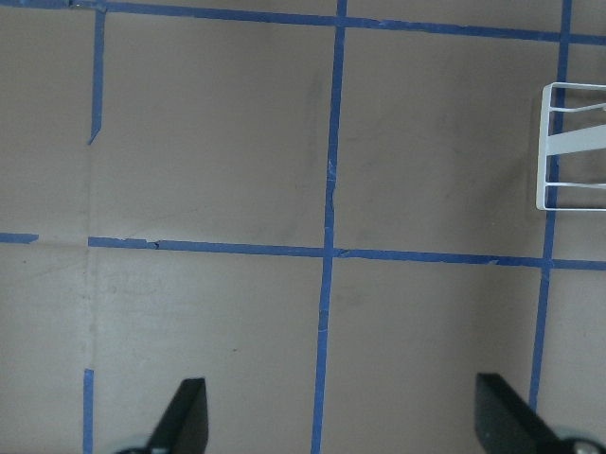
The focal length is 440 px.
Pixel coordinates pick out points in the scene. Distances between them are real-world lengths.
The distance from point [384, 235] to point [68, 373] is 368 mm.
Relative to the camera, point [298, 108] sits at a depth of 456 mm.
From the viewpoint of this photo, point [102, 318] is 465 mm away.
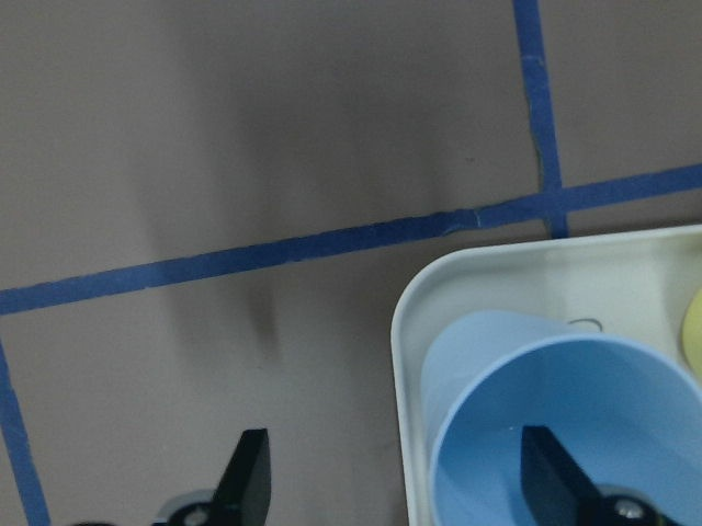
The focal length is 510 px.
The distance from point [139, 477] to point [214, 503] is 123 mm.
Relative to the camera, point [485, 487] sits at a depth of 194 mm.
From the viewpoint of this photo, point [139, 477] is 213 mm away.
